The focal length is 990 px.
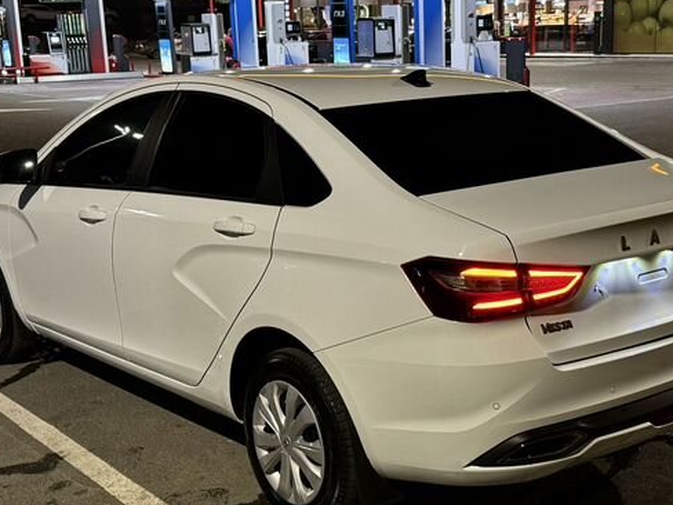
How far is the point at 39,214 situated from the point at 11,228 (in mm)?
348

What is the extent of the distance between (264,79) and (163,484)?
68.9 inches

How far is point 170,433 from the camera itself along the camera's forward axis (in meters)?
4.69

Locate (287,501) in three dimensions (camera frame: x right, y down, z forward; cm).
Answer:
(-18, 93, 372)

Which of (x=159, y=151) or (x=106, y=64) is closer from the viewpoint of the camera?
(x=159, y=151)

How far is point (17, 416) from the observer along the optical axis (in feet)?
16.5

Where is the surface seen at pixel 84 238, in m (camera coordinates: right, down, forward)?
(-1.17, -0.07, 4.70)

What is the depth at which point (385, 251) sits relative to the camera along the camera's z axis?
321 centimetres

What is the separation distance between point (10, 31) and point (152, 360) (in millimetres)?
38962

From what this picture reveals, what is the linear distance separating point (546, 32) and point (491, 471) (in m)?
41.8

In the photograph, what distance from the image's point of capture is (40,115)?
2165cm

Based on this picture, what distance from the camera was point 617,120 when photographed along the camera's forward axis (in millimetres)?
16992

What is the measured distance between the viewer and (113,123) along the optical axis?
4.93 m

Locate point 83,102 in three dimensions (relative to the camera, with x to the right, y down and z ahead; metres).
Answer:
(-6.13, -3.63, 24.48)

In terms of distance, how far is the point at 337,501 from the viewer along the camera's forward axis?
11.4ft

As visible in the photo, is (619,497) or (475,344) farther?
(619,497)

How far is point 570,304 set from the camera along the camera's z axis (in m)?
3.13

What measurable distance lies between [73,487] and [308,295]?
1.48m

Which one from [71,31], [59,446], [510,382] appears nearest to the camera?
[510,382]

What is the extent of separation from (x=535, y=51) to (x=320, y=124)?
40.5m

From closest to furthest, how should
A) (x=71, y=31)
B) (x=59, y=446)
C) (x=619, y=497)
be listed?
(x=619, y=497) → (x=59, y=446) → (x=71, y=31)

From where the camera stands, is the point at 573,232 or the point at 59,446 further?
the point at 59,446

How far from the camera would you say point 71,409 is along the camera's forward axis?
16.6 ft
